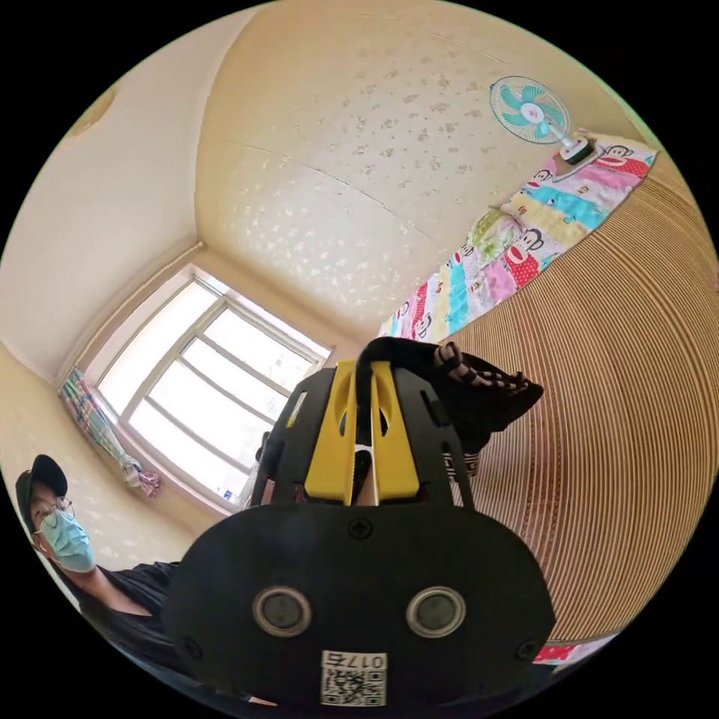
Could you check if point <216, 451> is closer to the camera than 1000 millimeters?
no
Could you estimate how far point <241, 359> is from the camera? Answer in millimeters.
That's 2358 millimeters.
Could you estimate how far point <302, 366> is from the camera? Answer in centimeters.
266.5 centimeters, roughly.
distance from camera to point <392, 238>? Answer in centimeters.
Roughly 158.2 centimeters.
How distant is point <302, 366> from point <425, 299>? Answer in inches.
I'd say 68.9 inches.
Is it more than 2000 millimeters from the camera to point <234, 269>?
yes
